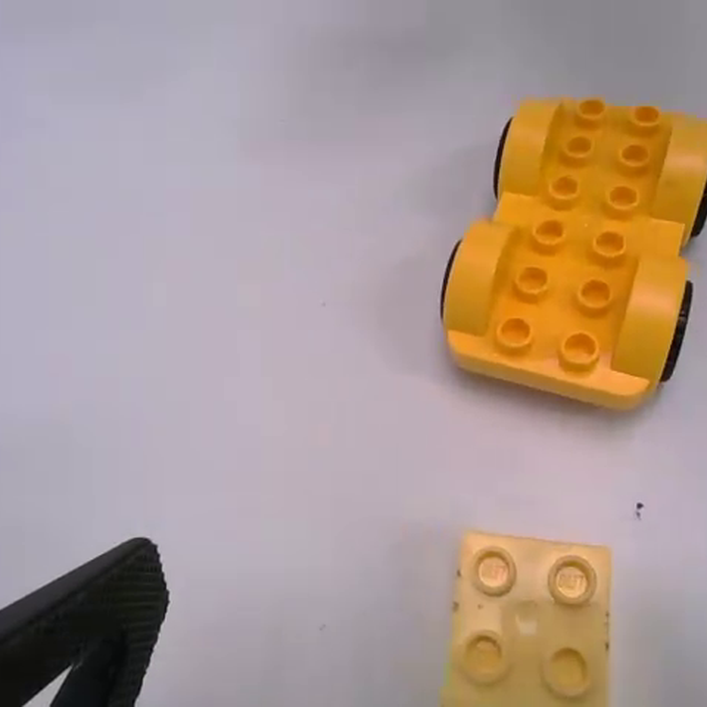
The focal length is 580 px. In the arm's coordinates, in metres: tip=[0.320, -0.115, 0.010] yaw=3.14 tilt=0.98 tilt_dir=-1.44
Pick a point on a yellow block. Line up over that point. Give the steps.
Yellow block: at (532, 597)
Where the gripper would land: (469, 590)
Gap right in the picture ≈ 0.013 m
Gap up in the picture ≈ -0.001 m
Picture right, in the arm's axes = (cos(yaw), sin(yaw)) = (cos(3.14), sin(3.14)) = (-1.000, 0.002)
Picture up, in the arm's axes = (-sin(yaw), cos(yaw)) = (-0.002, -1.000)
Move = gap right · picture right + gap up · picture up = 0.013 · (-1.000, 0.002) + (-0.001) · (-0.002, -1.000) = (-0.013, 0.001) m
Goal = tip + move = (0.320, -0.115) + (-0.013, 0.001) = (0.307, -0.114) m
Length of the move = √((-0.013)² + 0.001²) = 0.013 m
Lined up already (within 0.02 m)? 0.013 < 0.02, so yes
